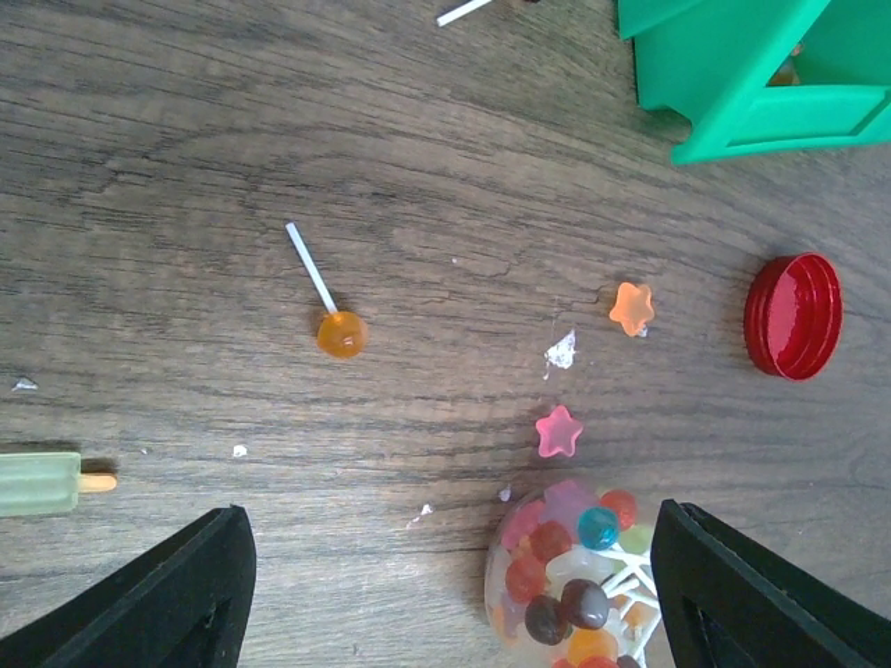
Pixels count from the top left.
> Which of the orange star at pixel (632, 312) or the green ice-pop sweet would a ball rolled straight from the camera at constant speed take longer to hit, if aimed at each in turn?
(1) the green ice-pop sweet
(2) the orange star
(2)
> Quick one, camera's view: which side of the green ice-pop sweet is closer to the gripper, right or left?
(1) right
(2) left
(1)
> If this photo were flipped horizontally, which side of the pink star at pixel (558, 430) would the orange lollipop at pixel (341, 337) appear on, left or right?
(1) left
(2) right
(2)
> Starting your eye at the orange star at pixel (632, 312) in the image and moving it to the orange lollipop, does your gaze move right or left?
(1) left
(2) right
(1)
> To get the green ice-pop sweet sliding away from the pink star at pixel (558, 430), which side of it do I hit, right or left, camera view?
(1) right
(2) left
(1)
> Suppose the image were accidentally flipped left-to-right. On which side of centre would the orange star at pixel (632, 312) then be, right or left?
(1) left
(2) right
(1)
